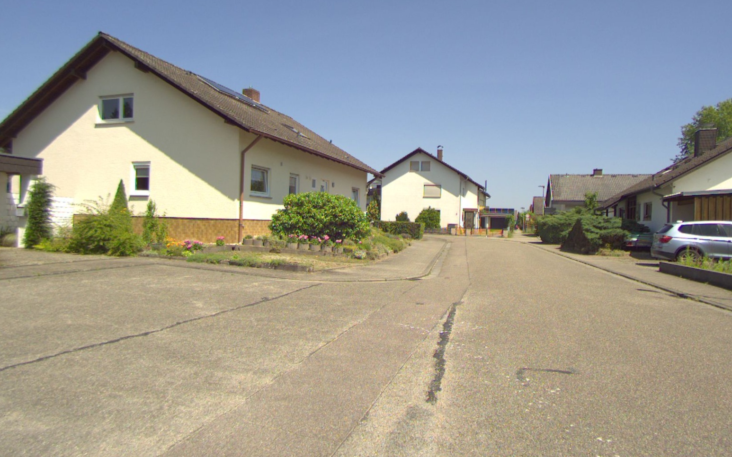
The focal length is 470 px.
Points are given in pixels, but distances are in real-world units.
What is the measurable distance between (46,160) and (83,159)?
6.98ft

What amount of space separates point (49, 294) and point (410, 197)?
4876 centimetres

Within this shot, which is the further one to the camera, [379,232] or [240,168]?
[379,232]

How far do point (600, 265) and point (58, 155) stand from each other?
2192 cm

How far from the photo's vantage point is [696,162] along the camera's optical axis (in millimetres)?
22407

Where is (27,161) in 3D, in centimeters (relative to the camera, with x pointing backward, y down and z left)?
(-1533, -217, 1142)

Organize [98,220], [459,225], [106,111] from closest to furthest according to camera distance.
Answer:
[98,220]
[106,111]
[459,225]

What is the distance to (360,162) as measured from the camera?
85.3ft

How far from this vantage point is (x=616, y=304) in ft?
26.8

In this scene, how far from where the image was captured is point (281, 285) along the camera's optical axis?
905 centimetres

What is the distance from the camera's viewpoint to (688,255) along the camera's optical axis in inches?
608

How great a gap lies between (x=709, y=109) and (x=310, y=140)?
69077 millimetres

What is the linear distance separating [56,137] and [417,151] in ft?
131

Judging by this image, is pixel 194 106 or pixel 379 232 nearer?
pixel 194 106

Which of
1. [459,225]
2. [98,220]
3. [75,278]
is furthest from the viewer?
[459,225]

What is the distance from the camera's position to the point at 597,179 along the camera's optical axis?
52946 mm

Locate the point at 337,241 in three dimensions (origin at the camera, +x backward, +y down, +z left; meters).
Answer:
(-16.31, 0.41, 1.00)

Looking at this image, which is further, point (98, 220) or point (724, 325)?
point (98, 220)

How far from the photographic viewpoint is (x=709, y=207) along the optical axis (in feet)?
64.5

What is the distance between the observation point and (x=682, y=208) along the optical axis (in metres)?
22.8

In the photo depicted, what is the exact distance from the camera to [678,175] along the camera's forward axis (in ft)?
74.9

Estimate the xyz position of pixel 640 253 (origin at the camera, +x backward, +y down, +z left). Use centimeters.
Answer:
(-2177, 109, -1254)

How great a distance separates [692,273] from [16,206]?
70.2ft
